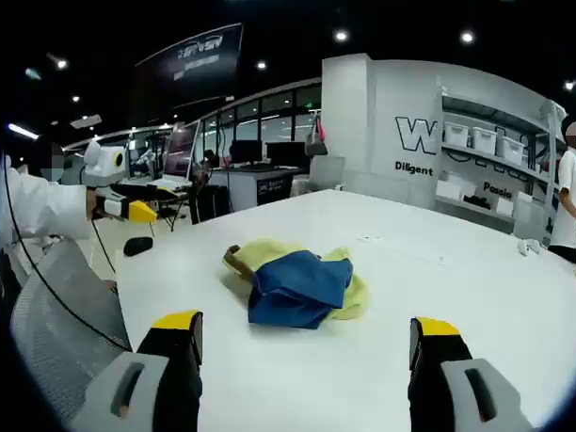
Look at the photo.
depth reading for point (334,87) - 2.42 m
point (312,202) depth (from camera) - 0.91 m
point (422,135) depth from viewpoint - 2.04 m
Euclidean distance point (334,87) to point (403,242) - 2.78 m
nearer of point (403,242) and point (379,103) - Point (403,242)
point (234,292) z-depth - 0.32 m
